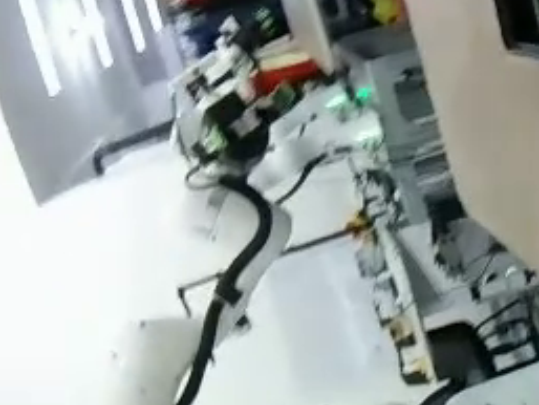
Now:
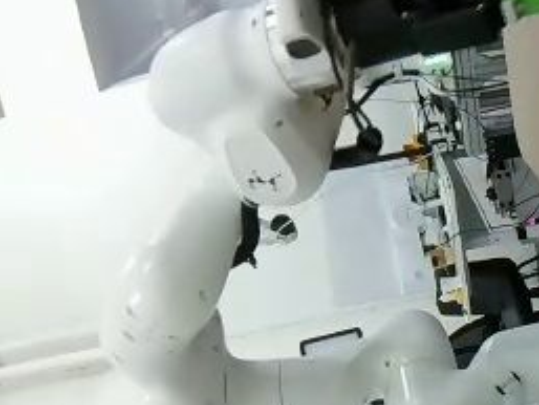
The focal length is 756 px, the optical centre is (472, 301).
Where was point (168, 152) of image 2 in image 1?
[113, 260]
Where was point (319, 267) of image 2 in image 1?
[278, 356]
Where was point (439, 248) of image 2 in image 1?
[395, 320]
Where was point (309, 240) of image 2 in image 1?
[264, 330]
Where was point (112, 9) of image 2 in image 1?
[39, 123]
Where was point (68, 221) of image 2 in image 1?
[22, 341]
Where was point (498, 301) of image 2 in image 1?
[461, 364]
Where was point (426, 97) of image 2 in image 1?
[362, 173]
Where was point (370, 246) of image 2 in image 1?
[326, 327]
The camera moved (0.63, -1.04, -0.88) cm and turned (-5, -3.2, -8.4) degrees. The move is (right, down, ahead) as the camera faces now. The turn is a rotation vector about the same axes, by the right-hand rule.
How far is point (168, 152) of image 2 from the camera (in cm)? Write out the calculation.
Match in image 1: (113, 260)
Lens distortion: too large to triangulate
Depth by eye ≈ 428.1 cm
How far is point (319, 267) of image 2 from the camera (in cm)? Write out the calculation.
Match in image 1: (278, 356)
Lens distortion: small
With the camera's turn undone = (278, 356) rotated by (5, 3.2, 8.4) degrees = (321, 264)
Disparity in y = 264 − 267 = -3 px, too small to triangulate
Depth by eye ≈ 316.1 cm
